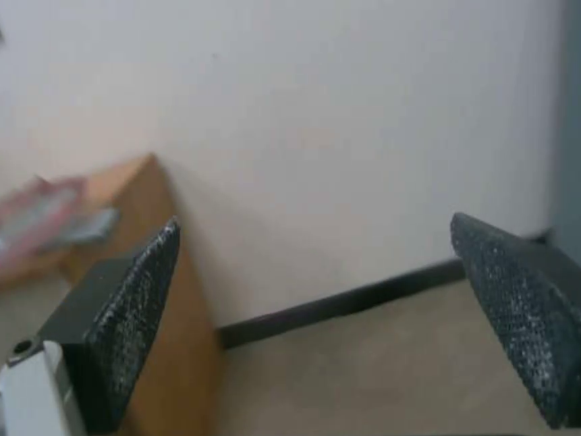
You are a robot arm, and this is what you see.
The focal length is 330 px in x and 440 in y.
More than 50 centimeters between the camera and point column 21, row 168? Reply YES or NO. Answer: YES
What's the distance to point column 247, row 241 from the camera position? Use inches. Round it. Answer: 32 inches
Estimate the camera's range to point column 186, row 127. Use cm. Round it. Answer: 70 centimeters
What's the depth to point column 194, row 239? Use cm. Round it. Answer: 80 centimeters
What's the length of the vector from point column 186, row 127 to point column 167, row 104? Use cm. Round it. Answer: 5 centimeters
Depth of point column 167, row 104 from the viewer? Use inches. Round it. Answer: 27 inches
